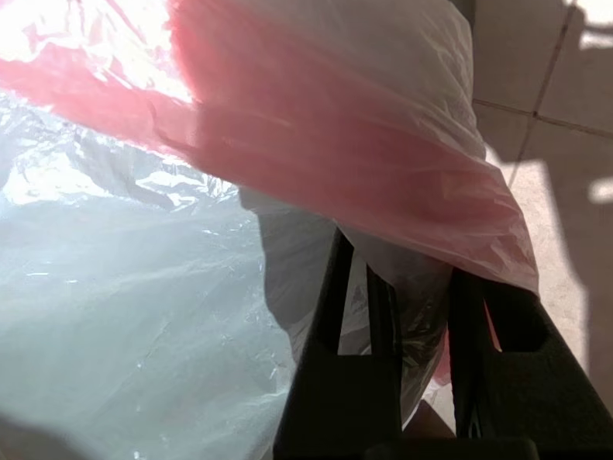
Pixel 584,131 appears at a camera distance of 31.3 cm.
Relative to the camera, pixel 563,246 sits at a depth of 36.2 cm.
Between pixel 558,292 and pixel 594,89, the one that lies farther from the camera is pixel 558,292.
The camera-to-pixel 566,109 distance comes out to 31.0 cm.
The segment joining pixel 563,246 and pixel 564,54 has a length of 14.6 cm.
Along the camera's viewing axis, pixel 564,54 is 29.3 cm out.
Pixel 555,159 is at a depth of 33.0 cm.
